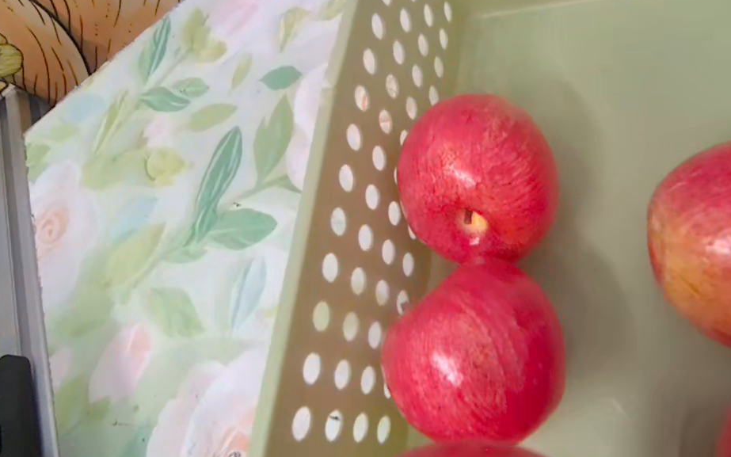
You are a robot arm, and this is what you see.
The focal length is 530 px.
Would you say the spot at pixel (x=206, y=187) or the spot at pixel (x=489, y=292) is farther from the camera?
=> spot at pixel (x=206, y=187)
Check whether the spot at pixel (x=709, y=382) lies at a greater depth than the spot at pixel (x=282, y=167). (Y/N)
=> N
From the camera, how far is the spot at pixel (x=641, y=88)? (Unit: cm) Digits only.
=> 20.9
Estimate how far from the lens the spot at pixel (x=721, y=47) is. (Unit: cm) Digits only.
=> 19.5
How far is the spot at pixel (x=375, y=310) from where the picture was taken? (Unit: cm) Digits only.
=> 20.3
